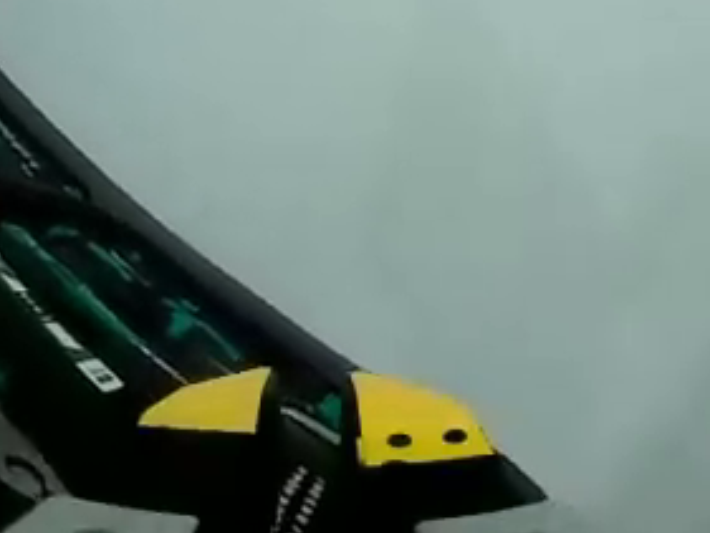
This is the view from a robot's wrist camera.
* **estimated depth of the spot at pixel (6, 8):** 69.4 centimetres
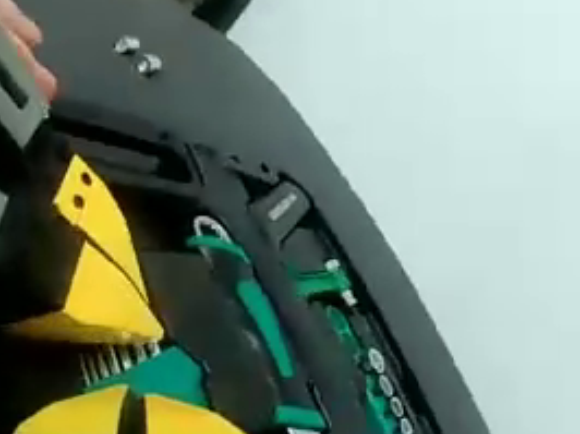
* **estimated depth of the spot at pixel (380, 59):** 63.0 centimetres
